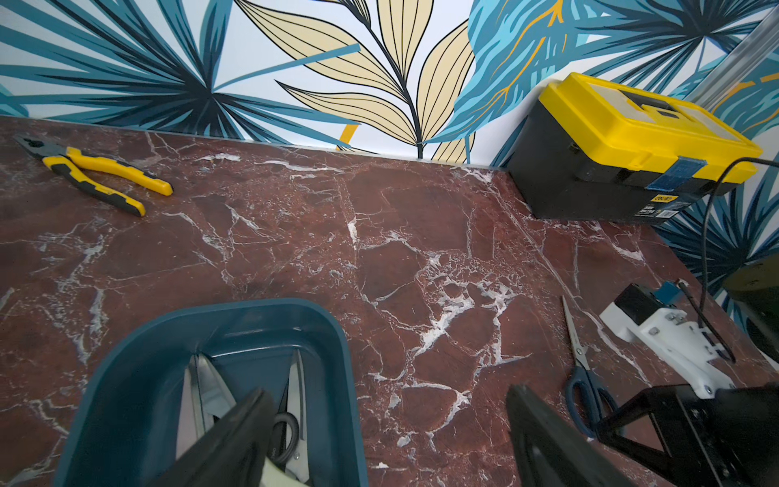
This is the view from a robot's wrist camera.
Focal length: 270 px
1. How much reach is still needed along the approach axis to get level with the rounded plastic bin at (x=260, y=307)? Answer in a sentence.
The approach-axis offset between the TCP and the rounded plastic bin at (x=260, y=307) is 12 centimetres.
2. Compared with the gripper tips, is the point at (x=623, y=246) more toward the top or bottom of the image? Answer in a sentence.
The point at (x=623, y=246) is nearer the top of the image than the gripper tips.
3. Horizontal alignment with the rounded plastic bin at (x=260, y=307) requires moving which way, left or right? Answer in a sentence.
The rounded plastic bin at (x=260, y=307) lies to the gripper's left.
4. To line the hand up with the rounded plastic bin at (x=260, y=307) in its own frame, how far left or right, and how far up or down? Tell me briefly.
Shift 11 centimetres to the left and 6 centimetres down.
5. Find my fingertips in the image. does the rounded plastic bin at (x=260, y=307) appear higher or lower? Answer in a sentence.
In the image, the rounded plastic bin at (x=260, y=307) appears higher than the fingertips.
